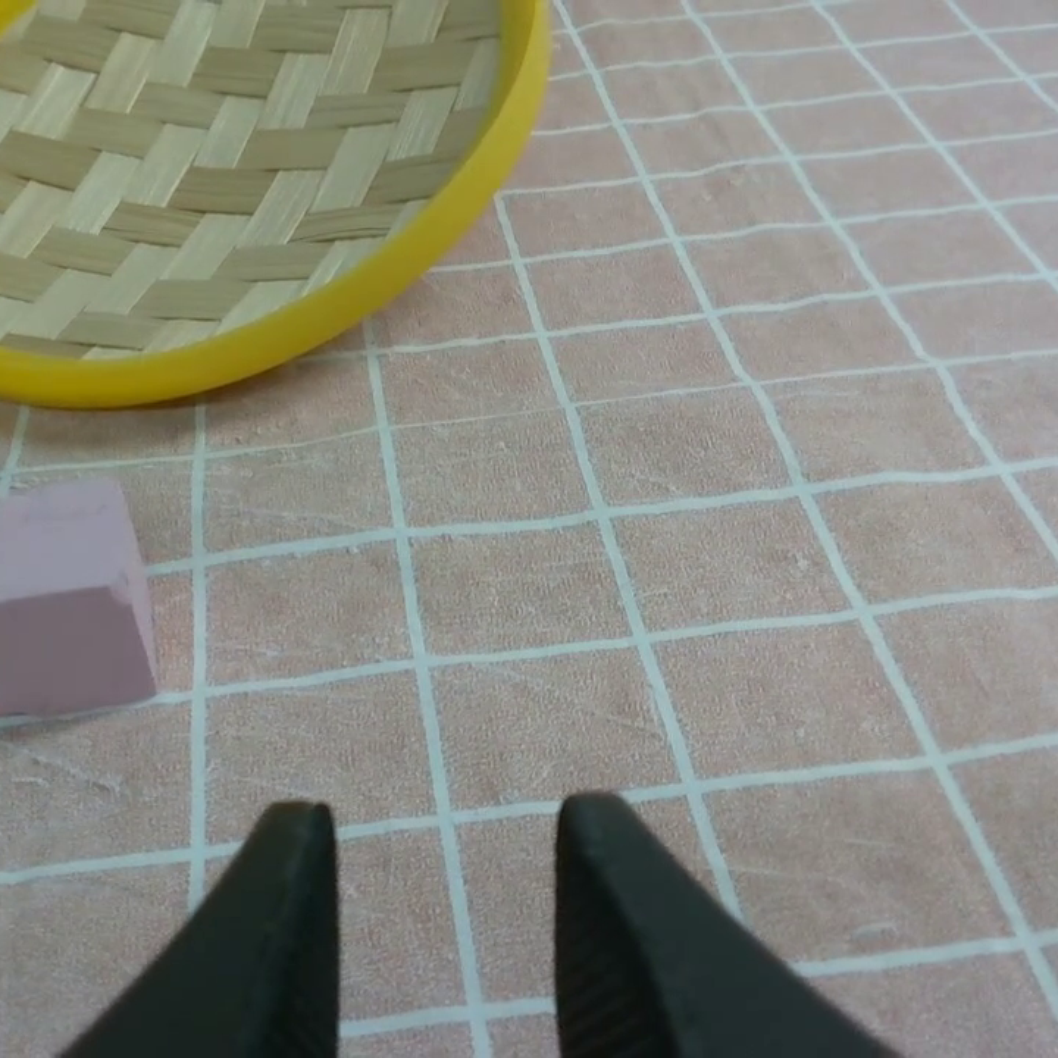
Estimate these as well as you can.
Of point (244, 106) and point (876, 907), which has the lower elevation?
Point (876, 907).
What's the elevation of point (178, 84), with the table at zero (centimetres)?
Approximately 3.0 centimetres.
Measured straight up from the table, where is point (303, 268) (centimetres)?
Approximately 1.9 centimetres.
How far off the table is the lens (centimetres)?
Approximately 21.3 centimetres.
